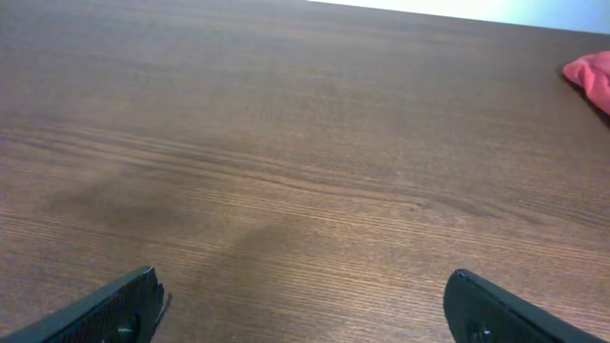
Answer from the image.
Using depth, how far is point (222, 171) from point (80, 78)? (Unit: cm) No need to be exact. It's about 23 cm.
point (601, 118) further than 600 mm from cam No.
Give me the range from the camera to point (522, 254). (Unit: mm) 240 mm or so.
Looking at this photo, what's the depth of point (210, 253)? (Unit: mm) Maybe 228 mm.
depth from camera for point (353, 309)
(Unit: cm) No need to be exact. Roughly 21 cm from the viewpoint.
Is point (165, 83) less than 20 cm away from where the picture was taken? No.
